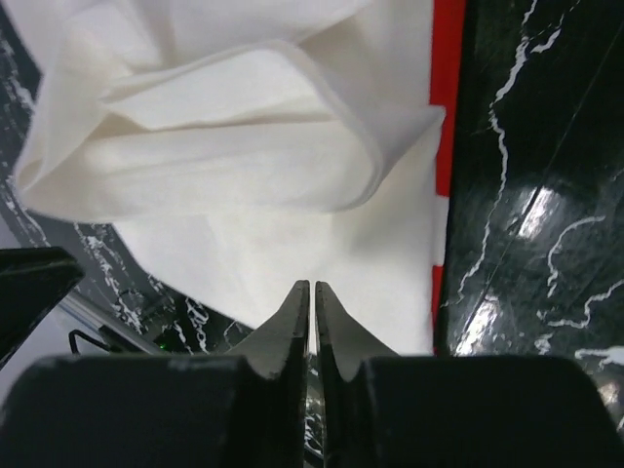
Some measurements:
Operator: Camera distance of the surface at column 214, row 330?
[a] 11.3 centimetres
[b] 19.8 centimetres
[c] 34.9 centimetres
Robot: c
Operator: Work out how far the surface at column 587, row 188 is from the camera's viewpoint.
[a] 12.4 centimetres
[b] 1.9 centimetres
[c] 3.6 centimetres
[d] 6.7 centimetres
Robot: a
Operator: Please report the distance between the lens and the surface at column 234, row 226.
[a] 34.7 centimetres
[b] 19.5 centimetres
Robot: b
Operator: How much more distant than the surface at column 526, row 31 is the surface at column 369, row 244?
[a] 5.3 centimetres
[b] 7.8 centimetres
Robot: a
